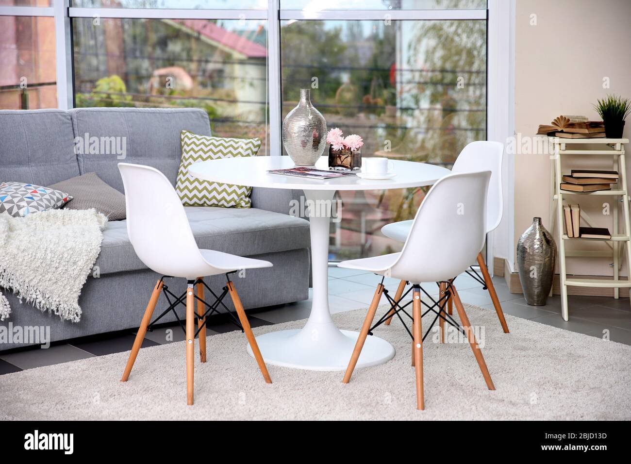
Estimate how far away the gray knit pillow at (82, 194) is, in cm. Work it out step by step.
Edges: (48, 185), (125, 208)
Physical span ≈ 40.6 cm
Span in pixels = √((125 - 48)² + (208 - 185)²) = 80 px
Focal length ≈ 720 px
Distance from the camera = focal length · physical span / span in pixels = 720 · 40.6 / 80 = 365.4 cm
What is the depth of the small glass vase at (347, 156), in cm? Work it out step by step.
Edges: (328, 158), (361, 158)
Physical span ≈ 13.7 cm
Span in pixels = 361 - 328 = 33 px
Distance from the camera = focal length · physical span / span in pixels = 720 · 13.7 / 33 = 298.9 cm
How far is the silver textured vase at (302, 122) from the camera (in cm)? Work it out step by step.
Edges: (308, 89), (301, 166)
Physical span ≈ 32.6 cm
Span in pixels = √((308 - 301)² + (166 - 89)²) = 77 px
Distance from the camera = focal length · physical span / span in pixels = 720 · 32.6 / 77 = 304.8 cm
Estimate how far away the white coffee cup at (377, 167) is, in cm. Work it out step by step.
Edges: (361, 166), (388, 166)
Physical span ≈ 10.1 cm
Span in pixels = 388 - 361 = 27 px
Distance from the camera = focal length · physical span / span in pixels = 720 · 10.1 / 27 = 269.3 cm
